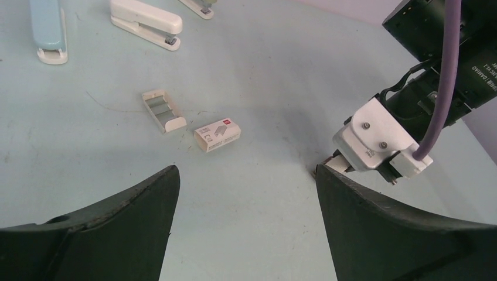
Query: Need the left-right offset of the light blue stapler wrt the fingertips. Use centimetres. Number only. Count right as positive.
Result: -23.6
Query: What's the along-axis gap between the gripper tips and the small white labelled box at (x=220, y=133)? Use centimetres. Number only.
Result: 13.2
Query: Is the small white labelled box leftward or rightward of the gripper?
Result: left
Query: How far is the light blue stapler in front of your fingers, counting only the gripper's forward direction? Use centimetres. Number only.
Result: 22.3
